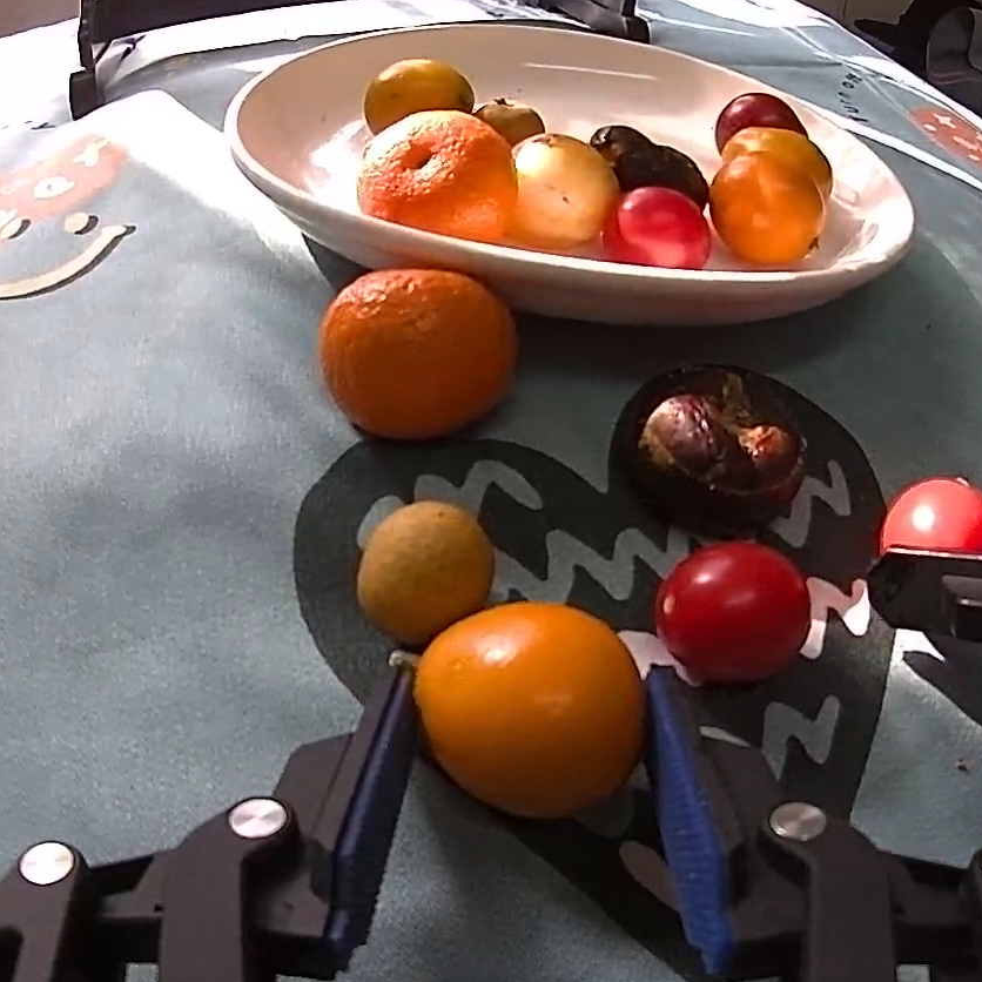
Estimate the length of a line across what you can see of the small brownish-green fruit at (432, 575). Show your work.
Real size ≈ 2.6 cm
Edges: (357, 571), (495, 580)
Size in the image = √((495 - 357)² + (580 - 571)²) = 138 px
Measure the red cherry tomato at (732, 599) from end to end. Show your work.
Real size ≈ 2.7 cm
Edges: (732, 543), (732, 683)
Size in the image = 683 - 543 = 140 px
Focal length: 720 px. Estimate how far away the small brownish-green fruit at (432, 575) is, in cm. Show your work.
Depth = focal length · real size / size in the image = 720 · 2.6 / 138 = 13.6 cm
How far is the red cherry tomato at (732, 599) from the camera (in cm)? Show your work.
Depth = focal length · real size / size in the image = 720 · 2.7 / 140 = 13.9 cm
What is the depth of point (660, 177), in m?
0.209
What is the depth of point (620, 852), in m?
0.118
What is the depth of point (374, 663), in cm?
13.7
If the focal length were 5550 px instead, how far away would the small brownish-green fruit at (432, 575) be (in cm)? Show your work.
Depth = focal length · real size / size in the image = 5550 · 2.6 / 138 = 104.6 cm
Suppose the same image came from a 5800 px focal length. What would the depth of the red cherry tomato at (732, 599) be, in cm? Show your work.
Depth = focal length · real size / size in the image = 5800 · 2.7 / 140 = 111.9 cm
